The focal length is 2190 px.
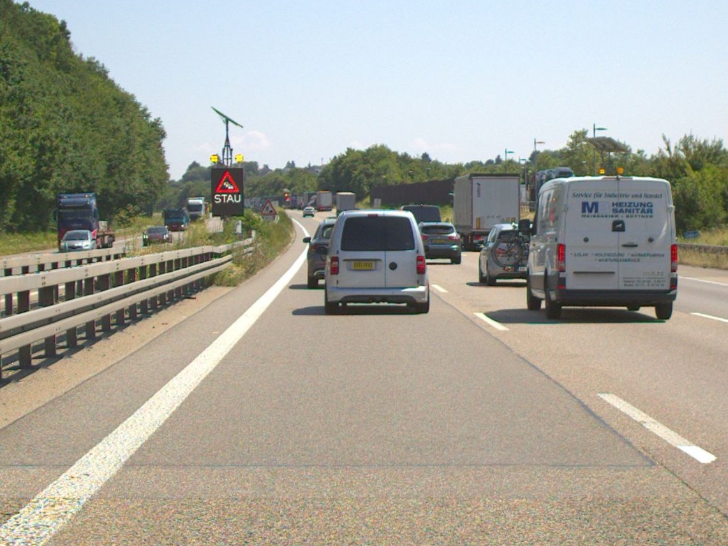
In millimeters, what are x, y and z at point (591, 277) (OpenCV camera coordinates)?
(3451, 65, 33230)

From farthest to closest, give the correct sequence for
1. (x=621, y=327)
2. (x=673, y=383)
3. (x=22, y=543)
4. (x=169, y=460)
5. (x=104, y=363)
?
(x=621, y=327) > (x=104, y=363) > (x=673, y=383) > (x=169, y=460) > (x=22, y=543)

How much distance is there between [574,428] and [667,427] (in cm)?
73

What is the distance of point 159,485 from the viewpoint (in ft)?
42.1

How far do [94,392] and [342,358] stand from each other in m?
5.57

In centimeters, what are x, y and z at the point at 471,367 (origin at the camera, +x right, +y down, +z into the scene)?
(115, 100, 2345)

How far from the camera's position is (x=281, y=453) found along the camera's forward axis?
14.6 metres

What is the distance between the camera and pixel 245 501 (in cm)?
1216

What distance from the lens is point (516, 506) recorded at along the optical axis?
39.3ft

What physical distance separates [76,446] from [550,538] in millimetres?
5157

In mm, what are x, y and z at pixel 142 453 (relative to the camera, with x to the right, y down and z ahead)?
(-1471, 1189, 14541)

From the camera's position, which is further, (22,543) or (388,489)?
(388,489)

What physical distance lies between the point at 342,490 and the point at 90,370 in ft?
34.3

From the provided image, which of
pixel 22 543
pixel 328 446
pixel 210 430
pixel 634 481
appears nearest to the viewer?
pixel 22 543

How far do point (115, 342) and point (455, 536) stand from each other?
58.1ft

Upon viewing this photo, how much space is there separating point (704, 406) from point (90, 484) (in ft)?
23.8

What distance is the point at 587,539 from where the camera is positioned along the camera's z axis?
35.0 ft

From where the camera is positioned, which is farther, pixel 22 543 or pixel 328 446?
pixel 328 446

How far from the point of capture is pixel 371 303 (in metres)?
36.0

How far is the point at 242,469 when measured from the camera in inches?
542

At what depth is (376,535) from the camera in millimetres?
10862

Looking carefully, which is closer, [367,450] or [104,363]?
[367,450]

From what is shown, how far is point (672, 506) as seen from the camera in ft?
39.4
